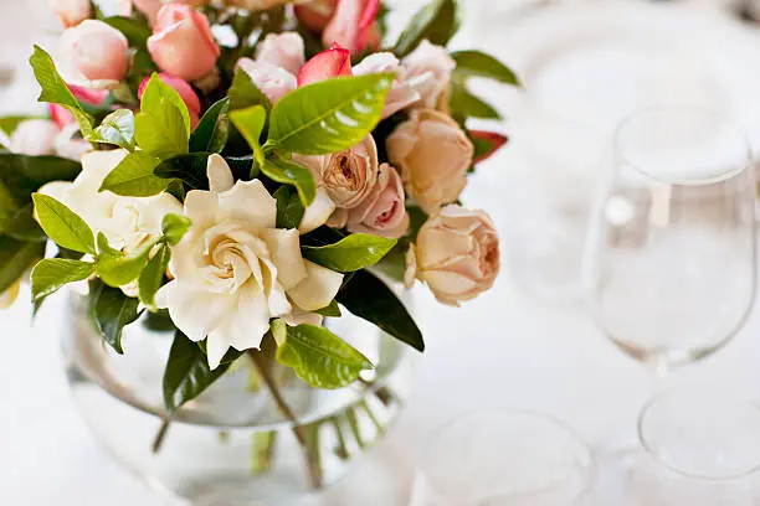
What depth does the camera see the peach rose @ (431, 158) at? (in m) 0.72 metres.
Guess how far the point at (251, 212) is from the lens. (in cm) 64 centimetres.
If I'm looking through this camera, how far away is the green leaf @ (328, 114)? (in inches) 24 inches.
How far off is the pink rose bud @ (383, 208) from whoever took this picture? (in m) 0.69 metres.
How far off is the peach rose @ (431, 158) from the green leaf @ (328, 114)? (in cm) 12 centimetres.
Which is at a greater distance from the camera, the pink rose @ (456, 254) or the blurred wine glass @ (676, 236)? The blurred wine glass.
